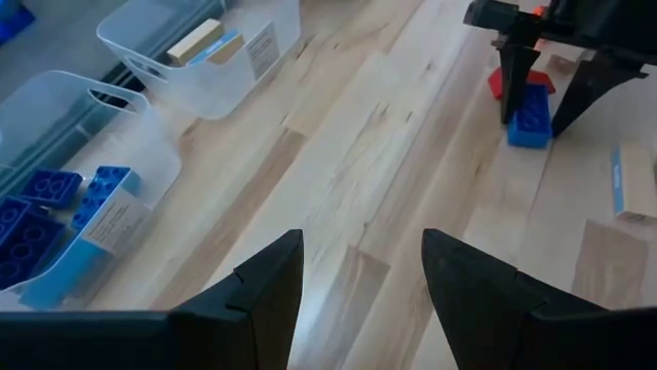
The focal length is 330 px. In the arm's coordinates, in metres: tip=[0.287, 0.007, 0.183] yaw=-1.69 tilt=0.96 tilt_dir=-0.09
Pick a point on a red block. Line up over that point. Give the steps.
Red block: pixel (539, 78)
Spot straight below the gripper: (355, 343)
Gap right in the picture ≈ 0.206 m
Gap up in the picture ≈ 0.252 m
Picture right, in the arm's axes = (cos(yaw), sin(yaw)) = (cos(-1.69), sin(-1.69)) = (-0.119, -0.993)
Picture up, in the arm's axes = (-sin(yaw), cos(yaw)) = (0.993, -0.119)
Move = gap right × picture right + gap up × picture up = 0.206 × (-0.119, -0.993) + 0.252 × (0.993, -0.119) = (0.226, -0.235) m
Goal = tip + move = (0.287, 0.007) + (0.226, -0.235) = (0.513, -0.228) m
Length of the move = √(0.226² + (-0.235)²) = 0.326 m
Lined up before the move (within 0.02 m)? 0.326 ≥ 0.02, so no
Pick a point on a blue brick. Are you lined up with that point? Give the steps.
Blue brick: pixel (110, 175)
Spot straight below the gripper: (355, 343)
Gap right in the picture ≈ -0.227 m
Gap up in the picture ≈ 0.142 m
Picture right, in the arm's axes = (cos(yaw), sin(yaw)) = (cos(-1.69), sin(-1.69)) = (-0.119, -0.993)
Picture up, in the arm's axes = (-sin(yaw), cos(yaw)) = (0.993, -0.119)
Move = gap right × picture right + gap up × picture up = -0.227 × (-0.119, -0.993) + 0.142 × (0.993, -0.119) = (0.168, 0.209) m
Goal = tip + move = (0.287, 0.007) + (0.168, 0.209) = (0.455, 0.216) m
Length of the move = √(0.168² + 0.209²) = 0.268 m
Lined up (within 0.02 m)? 0.268 ≥ 0.02, so no
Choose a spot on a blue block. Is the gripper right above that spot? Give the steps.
Blue block: pixel (530, 124)
Spot straight below the gripper: (355, 343)
Gap right in the picture ≈ 0.171 m
Gap up in the picture ≈ 0.181 m
Picture right, in the arm's axes = (cos(yaw), sin(yaw)) = (cos(-1.69), sin(-1.69)) = (-0.119, -0.993)
Picture up, in the arm's axes = (-sin(yaw), cos(yaw)) = (0.993, -0.119)
Move = gap right × picture right + gap up × picture up = 0.171 × (-0.119, -0.993) + 0.181 × (0.993, -0.119) = (0.159, -0.191) m
Goal = tip + move = (0.287, 0.007) + (0.159, -0.191) = (0.446, -0.184) m
Length of the move = √(0.159² + (-0.191)²) = 0.249 m
Lined up (within 0.02 m)? 0.249 ≥ 0.02, so no
